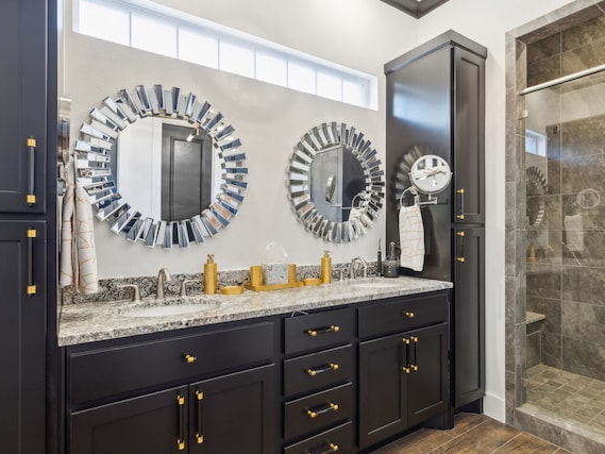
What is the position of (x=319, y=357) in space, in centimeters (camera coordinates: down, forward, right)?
(64, 179, 9)

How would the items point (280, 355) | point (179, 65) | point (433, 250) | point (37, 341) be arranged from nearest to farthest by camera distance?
1. point (37, 341)
2. point (280, 355)
3. point (179, 65)
4. point (433, 250)

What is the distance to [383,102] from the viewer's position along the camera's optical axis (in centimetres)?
289

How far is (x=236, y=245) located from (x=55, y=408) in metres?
1.19

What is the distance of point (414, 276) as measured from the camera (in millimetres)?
2646

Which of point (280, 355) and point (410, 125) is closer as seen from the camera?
point (280, 355)

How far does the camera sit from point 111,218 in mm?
1882

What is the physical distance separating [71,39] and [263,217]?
4.33 feet

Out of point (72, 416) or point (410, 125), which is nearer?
point (72, 416)

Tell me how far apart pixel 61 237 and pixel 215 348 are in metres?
0.72

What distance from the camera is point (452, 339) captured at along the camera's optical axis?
2364mm

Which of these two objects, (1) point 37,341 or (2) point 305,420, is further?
(2) point 305,420

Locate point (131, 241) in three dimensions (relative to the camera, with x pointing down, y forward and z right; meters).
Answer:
(0.08, 1.94, -0.89)

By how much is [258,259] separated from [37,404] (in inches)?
51.1

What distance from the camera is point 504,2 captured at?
245 cm

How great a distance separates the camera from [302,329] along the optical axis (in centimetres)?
174

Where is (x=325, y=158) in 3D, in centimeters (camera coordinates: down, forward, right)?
(-49, 260, 17)

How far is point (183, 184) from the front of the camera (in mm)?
2088

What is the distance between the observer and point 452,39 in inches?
93.0

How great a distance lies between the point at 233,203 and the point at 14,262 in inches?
45.7

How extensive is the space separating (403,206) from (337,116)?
0.83m

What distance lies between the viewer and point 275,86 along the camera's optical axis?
2.39 metres

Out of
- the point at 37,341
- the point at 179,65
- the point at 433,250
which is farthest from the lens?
the point at 433,250
